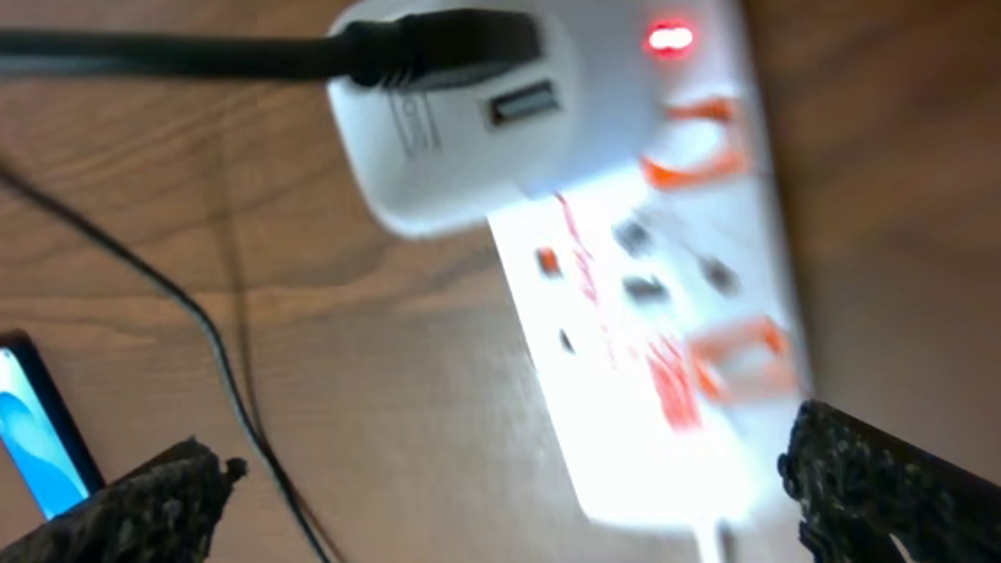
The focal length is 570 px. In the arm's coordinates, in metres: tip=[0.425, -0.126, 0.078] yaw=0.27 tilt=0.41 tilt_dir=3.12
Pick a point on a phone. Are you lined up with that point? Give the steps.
Phone: at (2, 367)
Where the gripper would land: (572, 326)
Gap right in the image ≈ -0.334 m
Gap up in the image ≈ -0.096 m
Image right, in the arm's axes = (cos(yaw), sin(yaw)) = (cos(0.27), sin(0.27)) = (0.964, 0.267)
Image up, in the arm's axes = (-sin(yaw), cos(yaw)) = (-0.267, 0.964)
Move = gap right × image right + gap up × image up = -0.334 × (0.964, 0.267) + (-0.096) × (-0.267, 0.964) = (-0.296, -0.182) m
New position = tip + move = (0.425, -0.126) + (-0.296, -0.182) = (0.129, -0.308) m
Distance to move = √((-0.296)² + (-0.182)²) = 0.347 m
Lined up (within 0.02 m)? 0.347 ≥ 0.02, so no
